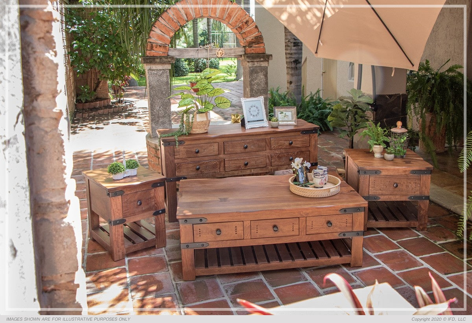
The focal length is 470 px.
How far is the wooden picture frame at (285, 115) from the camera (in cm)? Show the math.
Edges: (273, 115), (296, 115)
Physical size ≈ 27.8 cm
Size in pixels = 296 − 273 = 23 px
Depth = focal length × physical size / size in pixels = 470 × 27.8 / 23 = 568.1 cm
